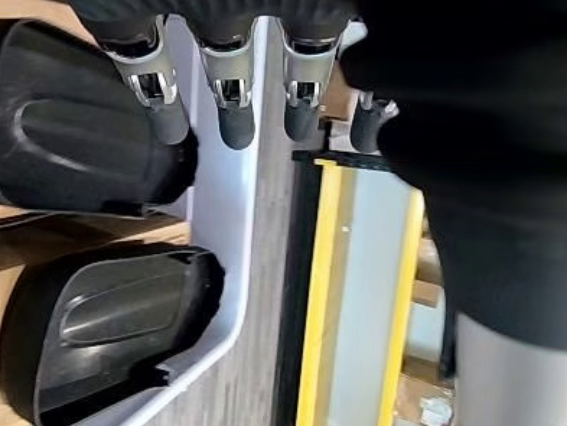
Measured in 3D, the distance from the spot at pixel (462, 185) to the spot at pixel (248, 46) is 104 mm.
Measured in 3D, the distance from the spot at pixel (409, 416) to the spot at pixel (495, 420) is 1644 mm.
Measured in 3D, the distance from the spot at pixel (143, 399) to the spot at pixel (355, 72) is 346 mm.
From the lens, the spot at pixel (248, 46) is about 144 mm away.
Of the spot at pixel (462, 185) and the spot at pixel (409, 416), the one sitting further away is the spot at pixel (409, 416).
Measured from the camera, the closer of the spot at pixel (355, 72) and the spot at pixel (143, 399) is the spot at pixel (355, 72).
